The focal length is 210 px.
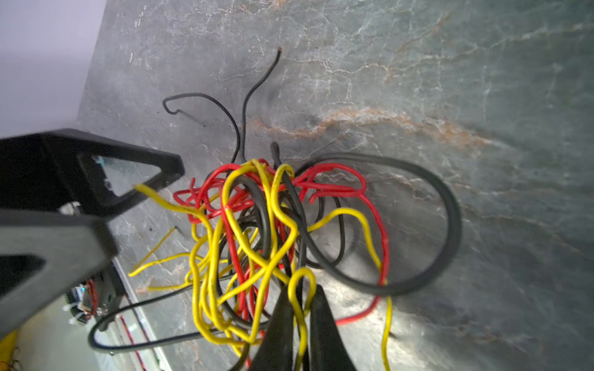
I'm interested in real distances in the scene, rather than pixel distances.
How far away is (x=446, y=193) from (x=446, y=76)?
6.0 centimetres

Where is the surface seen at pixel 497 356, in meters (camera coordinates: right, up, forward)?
(0.092, -0.078, 0.097)

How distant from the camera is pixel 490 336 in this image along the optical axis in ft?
0.322

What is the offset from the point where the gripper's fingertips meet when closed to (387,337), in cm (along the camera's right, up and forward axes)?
(5.1, -3.4, 2.4)

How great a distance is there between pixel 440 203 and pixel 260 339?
0.378 feet

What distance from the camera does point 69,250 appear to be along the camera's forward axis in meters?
0.068

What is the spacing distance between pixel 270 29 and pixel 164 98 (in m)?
0.164

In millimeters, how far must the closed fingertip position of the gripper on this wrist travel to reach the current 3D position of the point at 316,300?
22

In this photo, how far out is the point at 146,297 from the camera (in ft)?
0.803

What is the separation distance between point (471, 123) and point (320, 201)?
0.091m

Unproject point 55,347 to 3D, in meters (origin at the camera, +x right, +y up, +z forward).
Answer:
(-0.436, -0.282, 0.371)

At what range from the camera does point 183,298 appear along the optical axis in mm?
211

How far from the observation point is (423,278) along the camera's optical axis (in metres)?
0.110

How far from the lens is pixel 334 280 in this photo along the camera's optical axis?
0.136m

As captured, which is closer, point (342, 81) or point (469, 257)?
point (469, 257)

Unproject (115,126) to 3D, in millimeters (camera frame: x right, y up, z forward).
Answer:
(-283, 74, 318)

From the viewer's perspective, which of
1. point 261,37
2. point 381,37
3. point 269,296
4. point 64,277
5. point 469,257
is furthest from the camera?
point 261,37

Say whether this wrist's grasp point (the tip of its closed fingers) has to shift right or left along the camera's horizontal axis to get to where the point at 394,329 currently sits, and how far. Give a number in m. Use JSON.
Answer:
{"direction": "right", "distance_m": 0.054}

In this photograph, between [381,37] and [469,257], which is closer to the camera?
[469,257]

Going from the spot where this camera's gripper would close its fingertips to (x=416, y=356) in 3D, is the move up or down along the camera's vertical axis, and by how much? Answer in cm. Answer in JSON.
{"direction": "down", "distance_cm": 4.0}

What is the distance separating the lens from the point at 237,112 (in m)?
0.190

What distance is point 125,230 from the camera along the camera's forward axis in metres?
0.282

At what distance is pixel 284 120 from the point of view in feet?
0.538

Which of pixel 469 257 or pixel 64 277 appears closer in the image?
pixel 64 277

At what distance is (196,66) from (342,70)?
6.72 inches

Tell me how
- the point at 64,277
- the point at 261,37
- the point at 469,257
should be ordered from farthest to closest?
the point at 261,37, the point at 469,257, the point at 64,277

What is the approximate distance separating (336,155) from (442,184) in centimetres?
6.2
